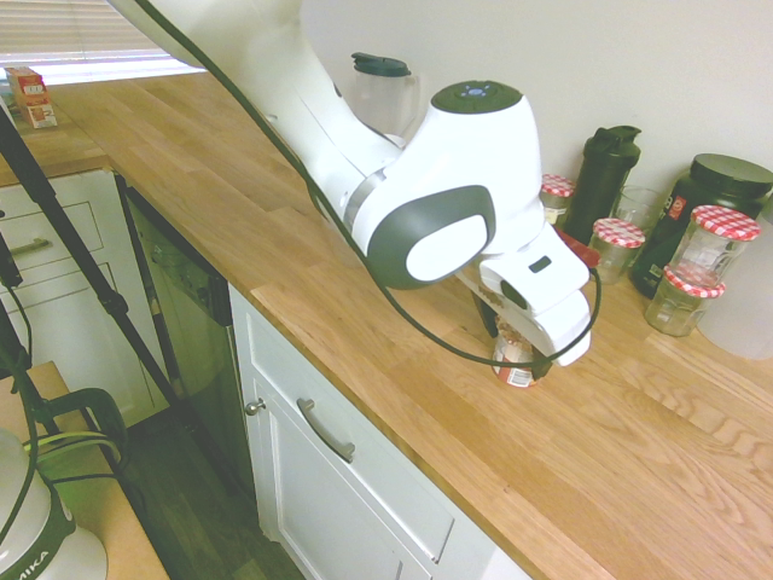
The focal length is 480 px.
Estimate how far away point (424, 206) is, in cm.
34.4
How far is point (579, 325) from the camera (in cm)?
43.0
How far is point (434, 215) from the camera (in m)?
0.34
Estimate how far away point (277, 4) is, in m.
0.23
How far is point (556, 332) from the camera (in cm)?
42.3
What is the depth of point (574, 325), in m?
0.43
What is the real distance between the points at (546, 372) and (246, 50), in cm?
45.1
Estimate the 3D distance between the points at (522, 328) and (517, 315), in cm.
1.5
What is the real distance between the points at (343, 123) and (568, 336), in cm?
27.3
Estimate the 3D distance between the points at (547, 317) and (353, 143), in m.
0.23
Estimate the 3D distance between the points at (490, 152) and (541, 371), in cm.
28.5
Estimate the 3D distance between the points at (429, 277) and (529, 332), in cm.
16.1
